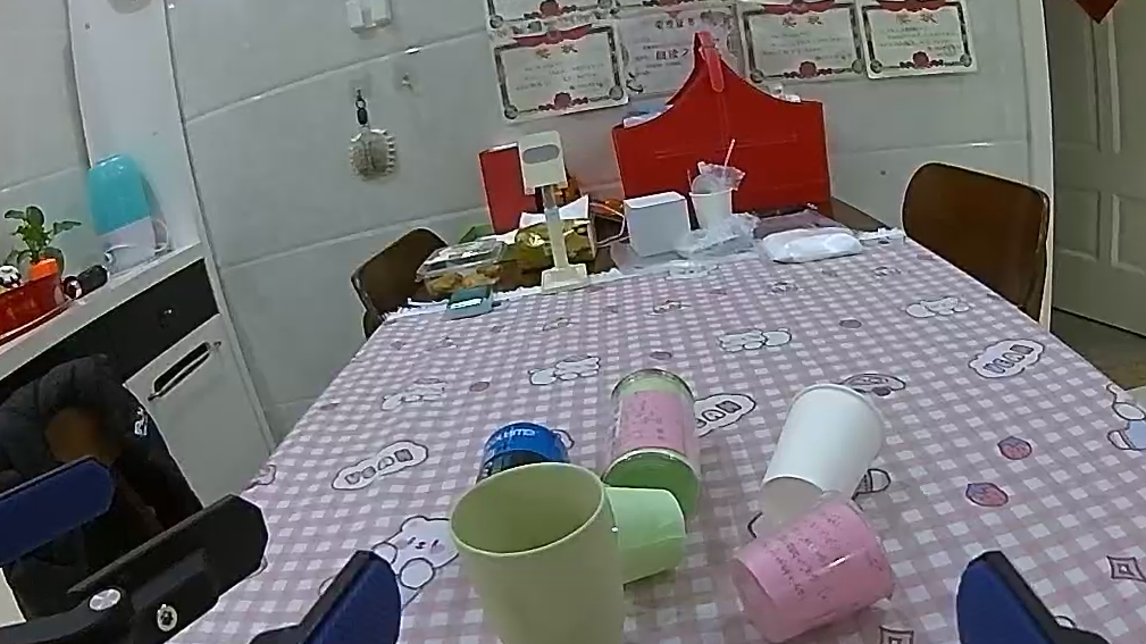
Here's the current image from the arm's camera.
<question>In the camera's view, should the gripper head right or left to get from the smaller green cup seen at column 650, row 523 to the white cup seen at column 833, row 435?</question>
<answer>Right</answer>
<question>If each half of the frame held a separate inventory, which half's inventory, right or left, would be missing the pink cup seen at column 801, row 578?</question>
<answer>Left</answer>
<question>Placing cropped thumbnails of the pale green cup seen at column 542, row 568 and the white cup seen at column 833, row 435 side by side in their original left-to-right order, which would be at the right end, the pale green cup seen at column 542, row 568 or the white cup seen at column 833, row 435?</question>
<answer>The white cup</answer>
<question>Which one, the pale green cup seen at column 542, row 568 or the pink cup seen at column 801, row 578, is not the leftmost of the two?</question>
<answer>The pink cup</answer>
